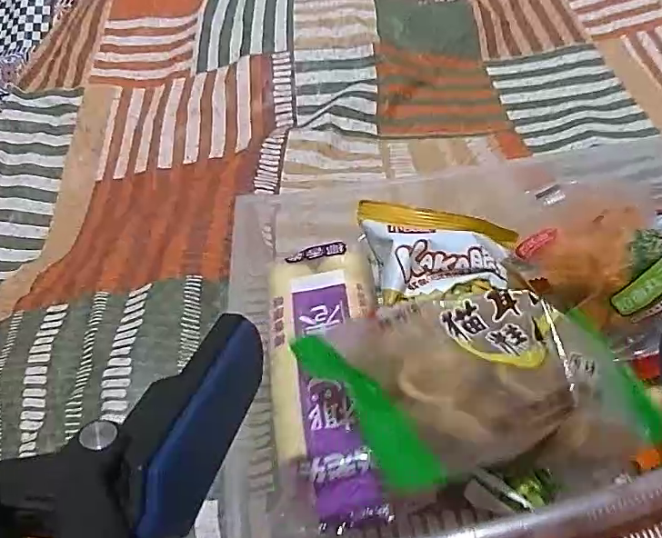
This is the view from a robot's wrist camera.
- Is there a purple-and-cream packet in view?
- Yes.
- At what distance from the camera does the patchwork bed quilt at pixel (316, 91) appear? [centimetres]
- About 47.7 centimeters.
